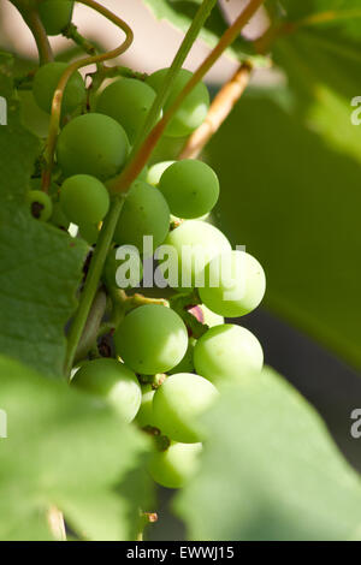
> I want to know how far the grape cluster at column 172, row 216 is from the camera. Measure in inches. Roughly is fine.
Around 10 in.
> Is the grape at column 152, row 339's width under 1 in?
Yes
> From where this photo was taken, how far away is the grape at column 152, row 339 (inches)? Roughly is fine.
Looks like 9 in.
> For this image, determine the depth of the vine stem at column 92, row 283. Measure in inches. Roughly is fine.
It's roughly 9 in from the lens.
